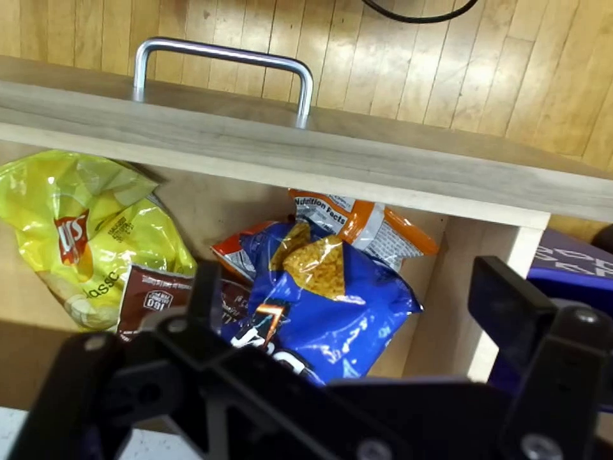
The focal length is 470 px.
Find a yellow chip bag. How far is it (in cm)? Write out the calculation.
Position in the image: (71, 199)
Edges: (32, 268), (142, 174)
Span in pixels = √((142 - 32)² + (268 - 174)²) = 145 px
Real span ≈ 10.2 cm
Distance = focal length × real span / span in pixels = 470 × 10.2 / 145 = 33.1 cm
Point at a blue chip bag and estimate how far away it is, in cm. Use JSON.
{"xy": [332, 302], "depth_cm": 26.6}
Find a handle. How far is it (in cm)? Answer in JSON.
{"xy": [159, 43], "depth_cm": 27.6}
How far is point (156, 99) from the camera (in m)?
0.24
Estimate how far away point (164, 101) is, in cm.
23.9
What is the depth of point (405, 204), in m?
0.24
